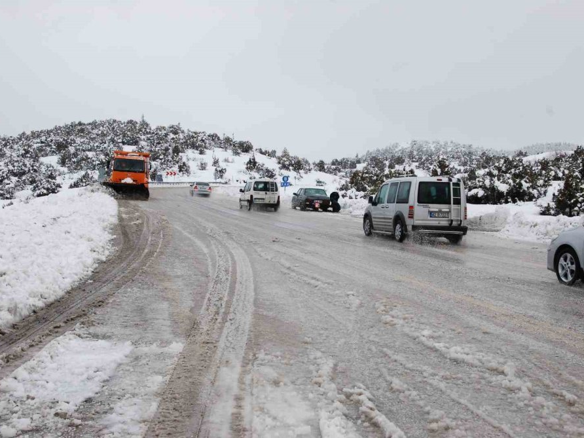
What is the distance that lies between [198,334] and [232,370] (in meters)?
0.95

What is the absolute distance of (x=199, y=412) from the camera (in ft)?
8.98

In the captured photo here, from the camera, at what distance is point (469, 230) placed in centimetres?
1662

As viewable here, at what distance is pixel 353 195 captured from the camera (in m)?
41.1

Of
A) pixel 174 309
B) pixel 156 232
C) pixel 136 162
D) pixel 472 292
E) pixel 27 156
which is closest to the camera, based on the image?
pixel 174 309

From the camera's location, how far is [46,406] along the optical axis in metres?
2.74

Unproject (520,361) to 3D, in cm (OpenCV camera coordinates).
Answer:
(188, 117, 358)

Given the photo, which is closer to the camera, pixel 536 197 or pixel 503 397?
pixel 503 397

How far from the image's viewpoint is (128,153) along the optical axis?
29761 millimetres

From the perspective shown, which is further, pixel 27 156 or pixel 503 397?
pixel 27 156

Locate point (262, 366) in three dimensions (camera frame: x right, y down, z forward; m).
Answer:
(-0.24, 1.17, 3.46)

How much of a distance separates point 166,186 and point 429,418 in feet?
222

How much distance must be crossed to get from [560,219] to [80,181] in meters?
53.0

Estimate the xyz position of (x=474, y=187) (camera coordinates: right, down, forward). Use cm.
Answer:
(1109, -191, 2646)

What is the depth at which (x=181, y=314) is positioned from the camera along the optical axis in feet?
16.1

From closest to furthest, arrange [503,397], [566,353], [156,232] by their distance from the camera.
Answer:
[503,397], [566,353], [156,232]

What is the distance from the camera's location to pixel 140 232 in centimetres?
1261

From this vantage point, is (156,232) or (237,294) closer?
(237,294)

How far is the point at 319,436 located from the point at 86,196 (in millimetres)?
22273

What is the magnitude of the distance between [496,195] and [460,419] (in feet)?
82.8

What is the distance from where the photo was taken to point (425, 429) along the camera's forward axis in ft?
8.35

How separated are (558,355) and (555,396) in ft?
3.00

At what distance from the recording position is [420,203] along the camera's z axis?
12589 millimetres
